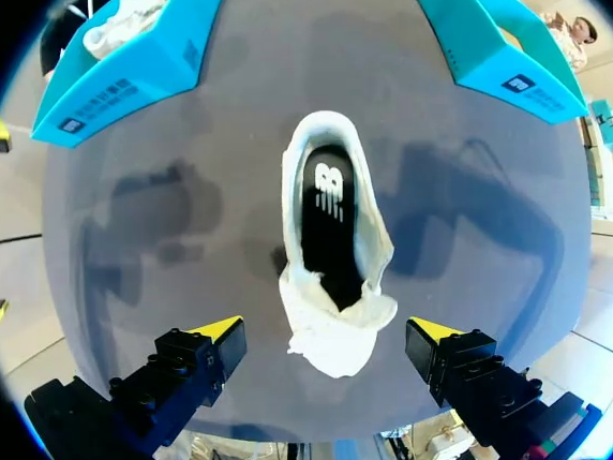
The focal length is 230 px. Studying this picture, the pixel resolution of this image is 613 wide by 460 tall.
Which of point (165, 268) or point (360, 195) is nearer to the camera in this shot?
point (360, 195)

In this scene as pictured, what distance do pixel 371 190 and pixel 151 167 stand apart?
30.2cm

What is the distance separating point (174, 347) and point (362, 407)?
37.2 cm

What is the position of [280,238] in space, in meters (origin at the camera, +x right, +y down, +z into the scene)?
(-0.032, 0.010, 0.272)

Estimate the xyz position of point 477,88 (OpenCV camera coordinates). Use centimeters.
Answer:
(28.5, -25.2, 24.6)

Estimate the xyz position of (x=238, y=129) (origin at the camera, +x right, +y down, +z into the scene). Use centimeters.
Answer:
(-9.0, -13.0, 26.4)

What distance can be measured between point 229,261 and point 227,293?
0.044 m

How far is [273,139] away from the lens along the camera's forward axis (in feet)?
0.868

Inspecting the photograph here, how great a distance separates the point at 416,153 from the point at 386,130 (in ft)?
0.168

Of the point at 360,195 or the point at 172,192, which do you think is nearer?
the point at 360,195

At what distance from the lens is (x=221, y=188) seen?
26.9 cm

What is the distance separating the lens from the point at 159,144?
26.5cm

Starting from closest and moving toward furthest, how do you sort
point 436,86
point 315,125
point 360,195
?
point 315,125
point 360,195
point 436,86

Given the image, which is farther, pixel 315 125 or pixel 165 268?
pixel 165 268

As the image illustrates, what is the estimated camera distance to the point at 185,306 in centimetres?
27.9

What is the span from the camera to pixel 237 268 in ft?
0.901

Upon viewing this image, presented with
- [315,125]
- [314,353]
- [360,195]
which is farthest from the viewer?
[314,353]

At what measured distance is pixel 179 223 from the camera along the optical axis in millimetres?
272

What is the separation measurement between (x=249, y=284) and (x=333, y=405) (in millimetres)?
248

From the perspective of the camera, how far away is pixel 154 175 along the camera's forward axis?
0.267 m

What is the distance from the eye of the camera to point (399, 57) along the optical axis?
25.4 cm

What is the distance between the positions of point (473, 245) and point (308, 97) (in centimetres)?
31.7

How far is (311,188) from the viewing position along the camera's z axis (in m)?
0.231
